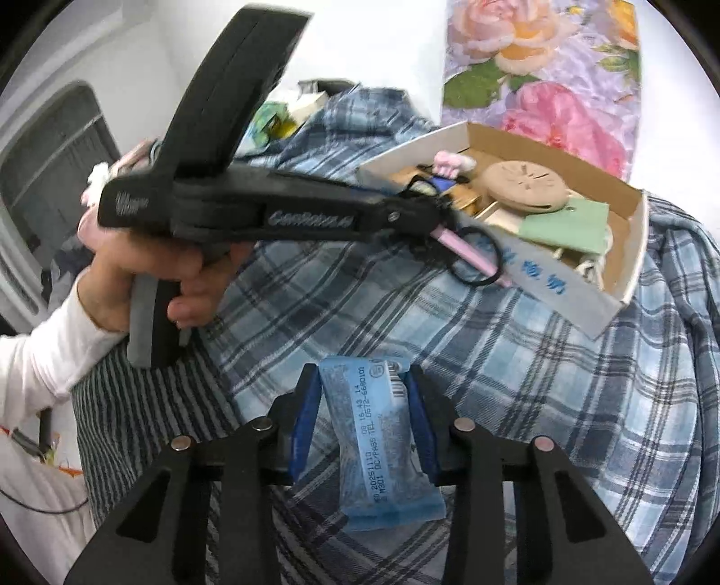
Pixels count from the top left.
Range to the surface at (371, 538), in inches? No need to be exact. That's 4 inches.
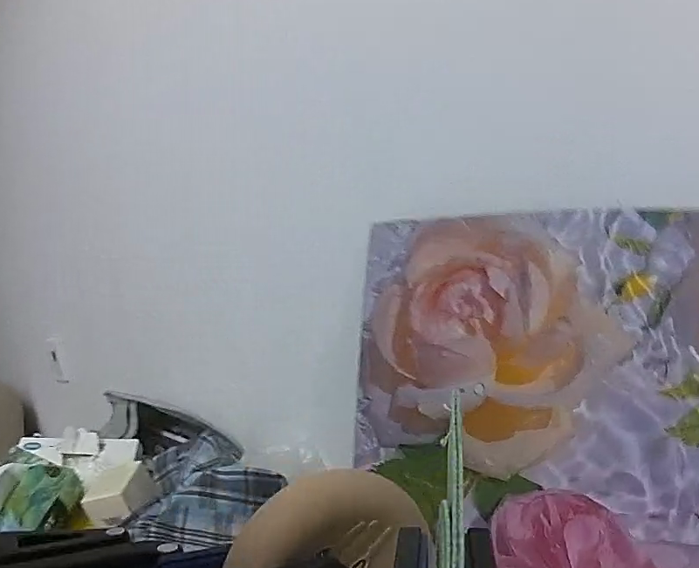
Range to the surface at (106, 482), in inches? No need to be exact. That's 19 inches.
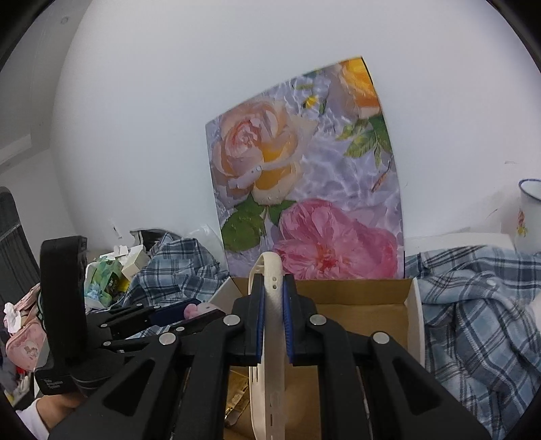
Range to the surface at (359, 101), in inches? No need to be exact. That's 8 inches.
